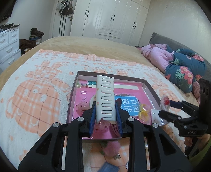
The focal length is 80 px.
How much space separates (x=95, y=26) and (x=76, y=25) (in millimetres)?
589

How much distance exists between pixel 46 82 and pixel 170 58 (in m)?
1.036

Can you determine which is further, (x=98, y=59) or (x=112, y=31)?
(x=112, y=31)

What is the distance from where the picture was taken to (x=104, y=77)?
12.6cm

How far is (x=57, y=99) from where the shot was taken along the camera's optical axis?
205 millimetres

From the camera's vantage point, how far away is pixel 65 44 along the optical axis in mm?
689

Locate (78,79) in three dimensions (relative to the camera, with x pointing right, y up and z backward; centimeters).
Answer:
(-9.9, 1.7, -28.6)

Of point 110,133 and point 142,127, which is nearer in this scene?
point 142,127

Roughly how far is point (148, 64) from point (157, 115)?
0.712 metres

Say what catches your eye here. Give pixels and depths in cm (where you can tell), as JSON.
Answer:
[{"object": "pink pompom", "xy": [112, 147], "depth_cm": 11.9}, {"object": "tray", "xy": [151, 88], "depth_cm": 31.1}, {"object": "wavy-slotted hair clip", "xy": [105, 97], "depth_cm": 10.9}, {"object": "blue printed label", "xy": [129, 104], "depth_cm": 25.5}, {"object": "small blue box", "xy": [109, 168]}, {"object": "bag", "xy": [143, 112], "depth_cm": 22.2}]

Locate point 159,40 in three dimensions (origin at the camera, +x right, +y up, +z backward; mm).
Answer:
(1304, 1047, -1435)

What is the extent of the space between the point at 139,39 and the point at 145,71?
8.619 ft

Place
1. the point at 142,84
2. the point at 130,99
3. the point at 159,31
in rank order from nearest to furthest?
the point at 130,99
the point at 142,84
the point at 159,31

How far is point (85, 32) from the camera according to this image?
81.11 inches

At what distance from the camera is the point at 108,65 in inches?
17.37

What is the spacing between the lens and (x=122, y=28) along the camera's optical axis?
2.147m

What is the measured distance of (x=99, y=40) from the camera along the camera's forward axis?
3.777 ft

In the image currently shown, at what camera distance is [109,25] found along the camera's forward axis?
203.9 centimetres
